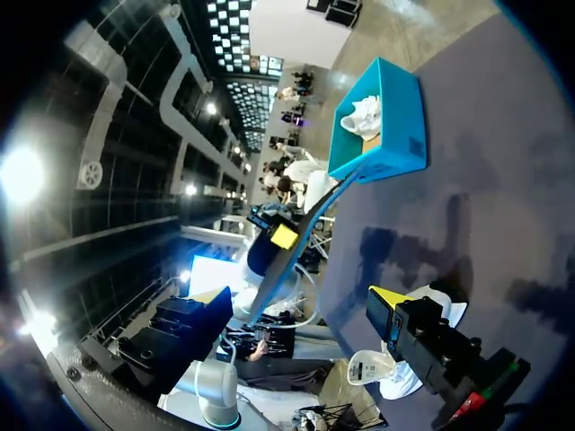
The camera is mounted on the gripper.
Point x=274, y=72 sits 5.4 m from the camera.
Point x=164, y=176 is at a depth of 4.6 m.
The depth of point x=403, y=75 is 0.3 m.
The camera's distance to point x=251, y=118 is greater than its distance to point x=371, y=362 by 6.7 m.
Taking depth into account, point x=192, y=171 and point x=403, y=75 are 7.1 m apart.
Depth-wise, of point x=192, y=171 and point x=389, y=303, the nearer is point x=389, y=303.
